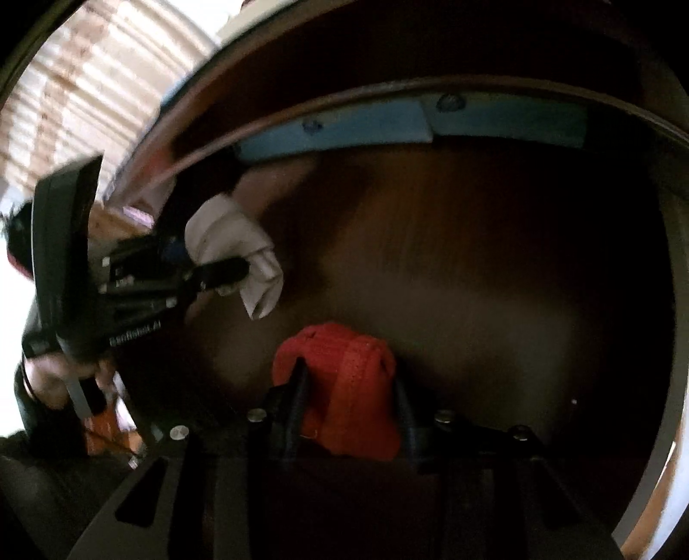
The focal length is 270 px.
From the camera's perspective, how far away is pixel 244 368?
200mm

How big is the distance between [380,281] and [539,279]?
96 millimetres

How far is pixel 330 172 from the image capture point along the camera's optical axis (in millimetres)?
214

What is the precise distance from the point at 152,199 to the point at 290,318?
44.6 cm

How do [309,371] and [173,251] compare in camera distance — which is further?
[173,251]

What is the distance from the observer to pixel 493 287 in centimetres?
13.0

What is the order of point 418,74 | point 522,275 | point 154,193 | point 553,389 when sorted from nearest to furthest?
point 418,74 → point 553,389 → point 522,275 → point 154,193

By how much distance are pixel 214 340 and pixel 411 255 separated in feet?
0.629

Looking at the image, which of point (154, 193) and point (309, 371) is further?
point (154, 193)

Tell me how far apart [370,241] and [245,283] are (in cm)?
9.6

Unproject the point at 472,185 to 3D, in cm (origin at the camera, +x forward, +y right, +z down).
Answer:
(14.9, 8.2, -7.3)

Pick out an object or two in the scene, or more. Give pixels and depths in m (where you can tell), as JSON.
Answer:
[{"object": "white underwear", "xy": [233, 246], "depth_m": 0.171}, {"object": "light blue strip", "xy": [366, 125]}]

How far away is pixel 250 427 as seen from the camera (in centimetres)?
7.3

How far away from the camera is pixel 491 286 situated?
13.1 cm

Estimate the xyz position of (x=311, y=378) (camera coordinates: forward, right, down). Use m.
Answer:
(0.114, -0.016, 0.037)

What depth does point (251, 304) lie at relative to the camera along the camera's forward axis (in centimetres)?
19.0

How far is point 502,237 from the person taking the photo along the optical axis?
0.436 feet

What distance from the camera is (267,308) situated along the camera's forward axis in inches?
7.65
